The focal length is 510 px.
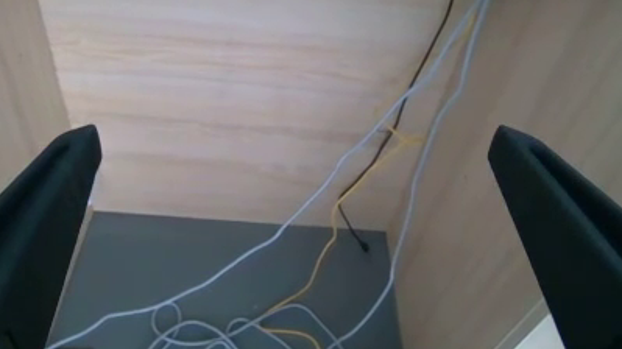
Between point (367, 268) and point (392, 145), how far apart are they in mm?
319

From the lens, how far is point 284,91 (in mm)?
1031

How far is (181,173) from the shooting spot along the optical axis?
1195mm

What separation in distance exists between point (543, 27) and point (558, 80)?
0.088 metres

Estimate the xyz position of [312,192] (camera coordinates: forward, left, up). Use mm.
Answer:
(1252, -1, -45)

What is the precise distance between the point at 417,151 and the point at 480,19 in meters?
0.342

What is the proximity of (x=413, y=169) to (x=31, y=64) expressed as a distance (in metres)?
0.794

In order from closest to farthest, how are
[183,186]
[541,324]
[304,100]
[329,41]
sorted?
[541,324] → [329,41] → [304,100] → [183,186]

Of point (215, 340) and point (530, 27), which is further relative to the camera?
point (215, 340)

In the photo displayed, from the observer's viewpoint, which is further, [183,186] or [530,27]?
[183,186]

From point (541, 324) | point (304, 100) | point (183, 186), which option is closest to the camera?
point (541, 324)

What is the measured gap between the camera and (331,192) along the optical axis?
4.097ft

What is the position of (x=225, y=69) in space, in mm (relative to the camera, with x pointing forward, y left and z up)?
(990, 164, 198)

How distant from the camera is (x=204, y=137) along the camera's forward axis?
3.652 ft

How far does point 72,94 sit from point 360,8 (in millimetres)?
585

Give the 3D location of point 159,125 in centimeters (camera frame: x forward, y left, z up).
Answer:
(108.6, 31.9, 10.1)

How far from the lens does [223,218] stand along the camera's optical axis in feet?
4.294

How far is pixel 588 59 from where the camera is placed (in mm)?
634

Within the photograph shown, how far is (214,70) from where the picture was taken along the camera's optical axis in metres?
0.989

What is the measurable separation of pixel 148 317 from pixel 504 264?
0.740 metres

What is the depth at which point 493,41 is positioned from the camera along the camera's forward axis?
0.858 metres

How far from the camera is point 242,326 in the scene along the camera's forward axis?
1.149m

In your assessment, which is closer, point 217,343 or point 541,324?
point 541,324
